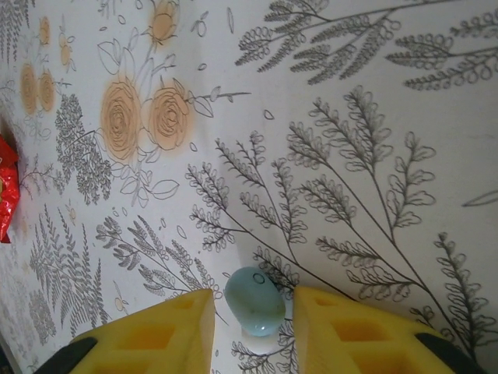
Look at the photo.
Operator: Suppose something hits the tiny pale bluish earbud at 254,300 on the side next to the red packet at 9,196. Does the tiny pale bluish earbud at 254,300 move left or right in the image?
A: right
B: left
Robot: A
Operator: A curtain drawn sideways across the camera's view hides the red packet at 9,196 sooner than the tiny pale bluish earbud at 254,300. Was it drawn from the right or left?
A: right
B: left
Robot: B
Operator: Sweeping upward from the bottom border of the picture, would the red packet at 9,196 be reached before the tiny pale bluish earbud at 254,300?
A: no
B: yes
Robot: A
